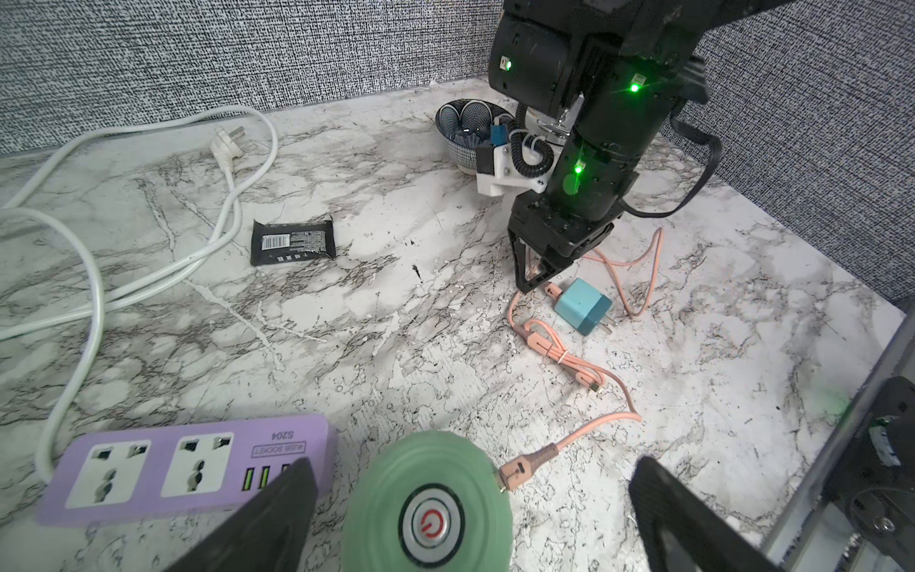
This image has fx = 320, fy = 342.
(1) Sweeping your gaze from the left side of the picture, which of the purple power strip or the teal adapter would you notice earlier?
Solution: the purple power strip
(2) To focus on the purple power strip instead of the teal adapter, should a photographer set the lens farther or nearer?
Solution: nearer
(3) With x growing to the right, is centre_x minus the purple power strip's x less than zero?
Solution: no
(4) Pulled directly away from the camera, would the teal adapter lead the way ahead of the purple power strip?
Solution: yes
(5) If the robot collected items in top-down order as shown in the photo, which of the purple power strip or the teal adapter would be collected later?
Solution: the purple power strip
